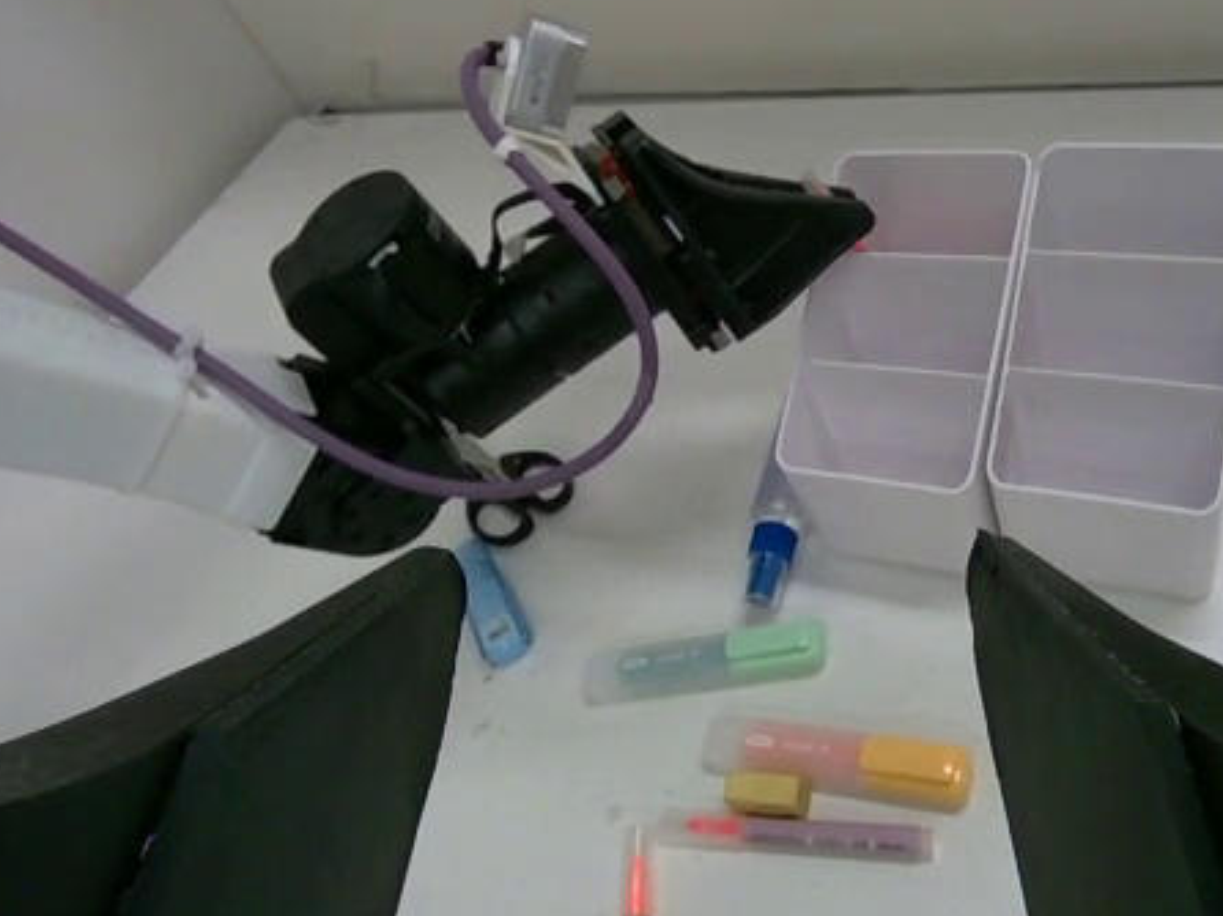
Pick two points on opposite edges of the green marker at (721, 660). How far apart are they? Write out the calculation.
Physical span ≈ 11.9 cm
Edges: (587, 681), (826, 644)
Span in pixels = sqrt((826 - 587)^2 + (681 - 644)^2) = 242 px
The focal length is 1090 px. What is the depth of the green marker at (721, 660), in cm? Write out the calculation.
Depth = focal length * physical span / span in pixels = 1090 * 11.9 / 242 = 53.6 cm
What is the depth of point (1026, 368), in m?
0.49
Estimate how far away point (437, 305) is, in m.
0.43
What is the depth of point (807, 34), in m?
0.80
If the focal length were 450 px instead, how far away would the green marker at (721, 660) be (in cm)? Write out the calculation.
Depth = focal length * physical span / span in pixels = 450 * 11.9 / 242 = 22.1 cm
